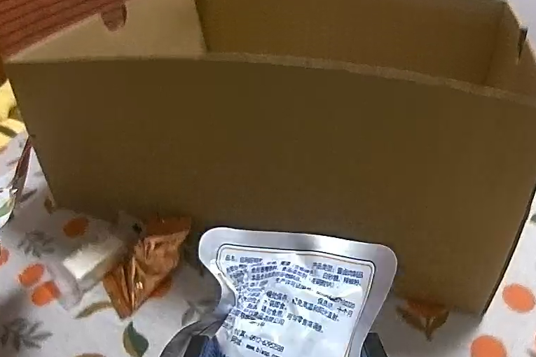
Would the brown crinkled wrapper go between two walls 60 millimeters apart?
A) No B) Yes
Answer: B) Yes
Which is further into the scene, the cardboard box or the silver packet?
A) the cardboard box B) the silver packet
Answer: A) the cardboard box
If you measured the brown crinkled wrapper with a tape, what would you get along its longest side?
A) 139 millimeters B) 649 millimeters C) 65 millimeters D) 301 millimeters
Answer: C) 65 millimeters
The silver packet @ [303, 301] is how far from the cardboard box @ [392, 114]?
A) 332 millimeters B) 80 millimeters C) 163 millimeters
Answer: B) 80 millimeters
